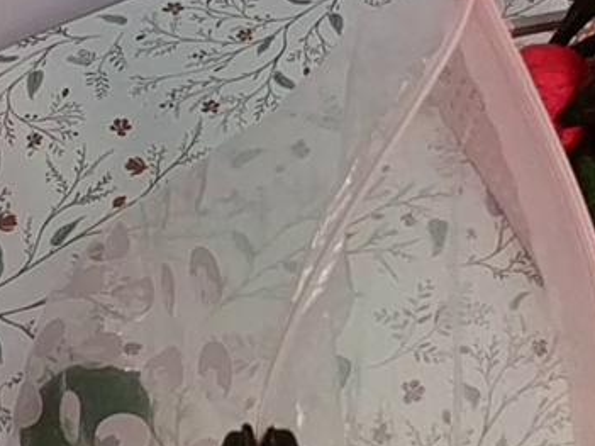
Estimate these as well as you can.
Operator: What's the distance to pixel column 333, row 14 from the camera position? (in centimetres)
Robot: 53.1 centimetres
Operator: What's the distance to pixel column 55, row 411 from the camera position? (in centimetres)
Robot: 32.6 centimetres
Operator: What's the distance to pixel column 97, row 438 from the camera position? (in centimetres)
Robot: 32.2 centimetres
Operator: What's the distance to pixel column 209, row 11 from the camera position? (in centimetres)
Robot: 51.1 centimetres
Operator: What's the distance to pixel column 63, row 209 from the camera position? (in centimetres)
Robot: 39.6 centimetres
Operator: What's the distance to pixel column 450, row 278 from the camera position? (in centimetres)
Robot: 42.6 centimetres
